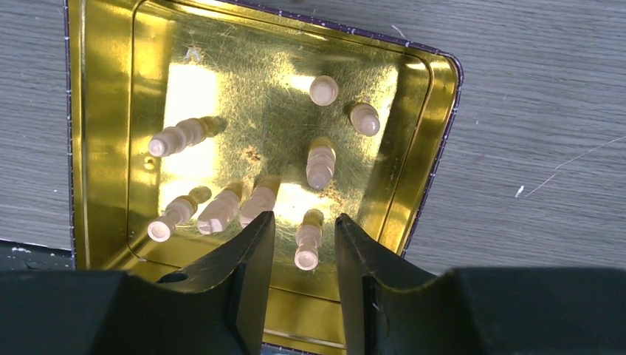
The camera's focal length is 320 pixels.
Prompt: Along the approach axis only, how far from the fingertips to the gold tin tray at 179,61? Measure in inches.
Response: 3.5

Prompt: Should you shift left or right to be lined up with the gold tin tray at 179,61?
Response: left

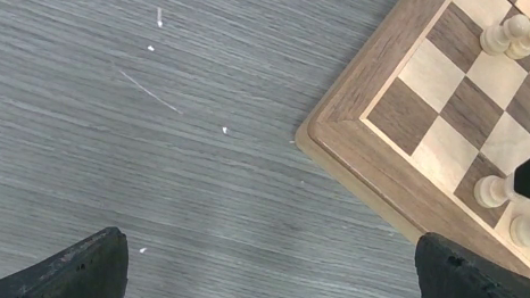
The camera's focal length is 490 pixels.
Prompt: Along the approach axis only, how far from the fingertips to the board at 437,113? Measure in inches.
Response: 4.5

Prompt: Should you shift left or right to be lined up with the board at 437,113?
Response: right

